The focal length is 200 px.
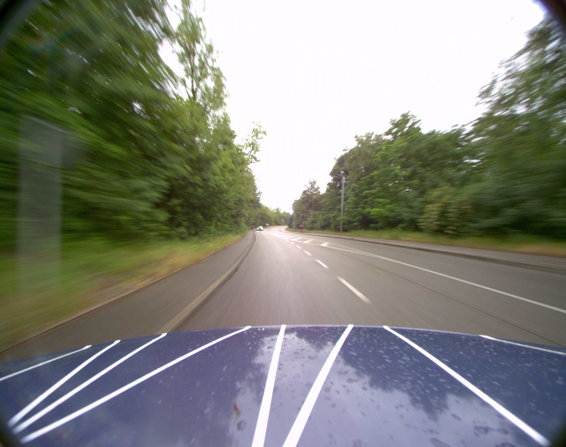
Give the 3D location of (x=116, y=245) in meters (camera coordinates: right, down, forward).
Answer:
(-5.58, 0.67, 6.61)

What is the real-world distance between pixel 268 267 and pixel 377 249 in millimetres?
7215

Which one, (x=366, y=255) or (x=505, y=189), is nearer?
(x=366, y=255)

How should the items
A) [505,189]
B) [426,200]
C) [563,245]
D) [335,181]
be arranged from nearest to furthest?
[563,245] → [505,189] → [426,200] → [335,181]

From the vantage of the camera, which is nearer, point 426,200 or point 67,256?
point 67,256

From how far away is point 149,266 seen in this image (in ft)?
19.2

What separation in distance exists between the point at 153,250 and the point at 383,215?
20.5 m

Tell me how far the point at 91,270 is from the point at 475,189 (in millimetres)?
18345

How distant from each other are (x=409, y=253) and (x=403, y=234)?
716 cm

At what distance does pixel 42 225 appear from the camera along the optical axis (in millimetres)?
6382

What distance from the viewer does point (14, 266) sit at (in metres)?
4.18

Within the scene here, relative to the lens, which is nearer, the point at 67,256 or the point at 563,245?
the point at 67,256

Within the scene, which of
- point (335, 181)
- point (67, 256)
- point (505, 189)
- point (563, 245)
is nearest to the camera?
point (67, 256)

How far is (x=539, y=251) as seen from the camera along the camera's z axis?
26.9 ft

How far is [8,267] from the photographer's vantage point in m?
3.97

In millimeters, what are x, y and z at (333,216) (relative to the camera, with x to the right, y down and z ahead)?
(8029, -1475, 32568)

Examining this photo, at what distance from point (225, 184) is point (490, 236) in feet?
52.5

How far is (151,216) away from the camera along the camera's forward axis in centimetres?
865

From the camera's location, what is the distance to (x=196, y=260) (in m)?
7.24

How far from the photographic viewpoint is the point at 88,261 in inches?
199

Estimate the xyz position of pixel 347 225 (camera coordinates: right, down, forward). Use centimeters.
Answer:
(900, -7, 2824)

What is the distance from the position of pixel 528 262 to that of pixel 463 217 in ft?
26.8

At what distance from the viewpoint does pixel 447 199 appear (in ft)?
43.6
